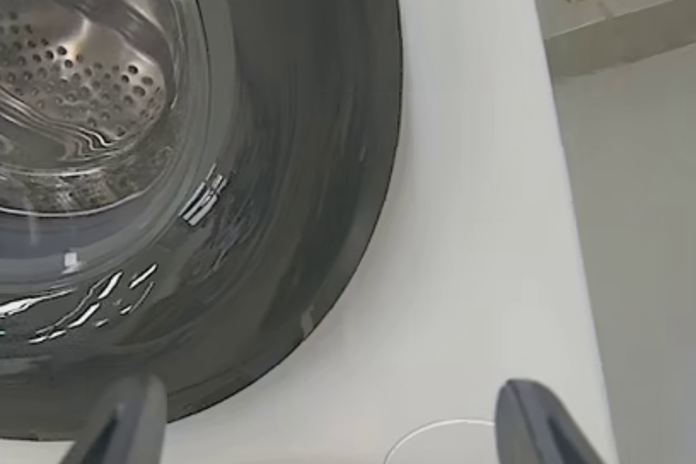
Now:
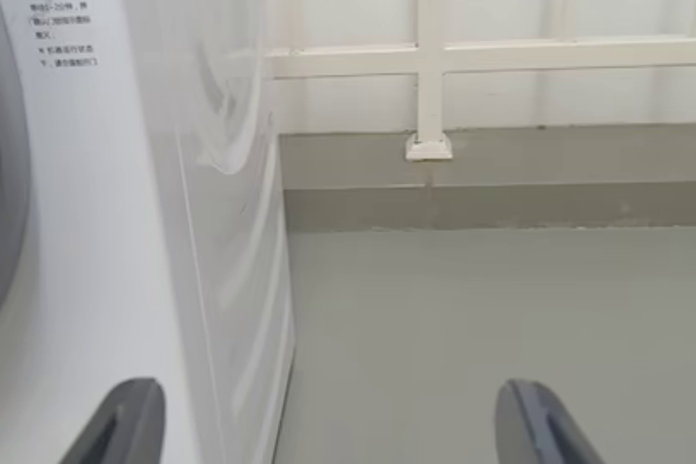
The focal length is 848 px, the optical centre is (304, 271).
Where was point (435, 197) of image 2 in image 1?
[620, 27]
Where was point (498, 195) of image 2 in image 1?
[687, 6]
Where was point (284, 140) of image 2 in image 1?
hidden
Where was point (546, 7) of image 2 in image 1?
out of view
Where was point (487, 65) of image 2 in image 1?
out of view
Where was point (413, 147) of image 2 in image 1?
out of view
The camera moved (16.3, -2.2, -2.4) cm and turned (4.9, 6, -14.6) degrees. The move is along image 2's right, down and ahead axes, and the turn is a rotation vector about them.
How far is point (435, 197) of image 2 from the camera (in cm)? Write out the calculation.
In image 1: (620, 27)
Lens distortion: small
Without the rotation = (620, 27) rotated by (-4.9, -6, 14.6) degrees = (558, 182)
Disparity in x = 558 − 435 = 123 px
Pixels from centre = 558 − 304 = 254 px
Depth = (focal length × move right − pixels from centre × move ahead) / disparity = (848 × 16.3 − 254 × (-2.4)) / 123 = (13822.4 − (-609.6)) / 123 = 14432 / 123 = 117.3 cm
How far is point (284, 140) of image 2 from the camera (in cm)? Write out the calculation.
In image 1: hidden, so can't triangulate
Depth ≈ 128.3 cm
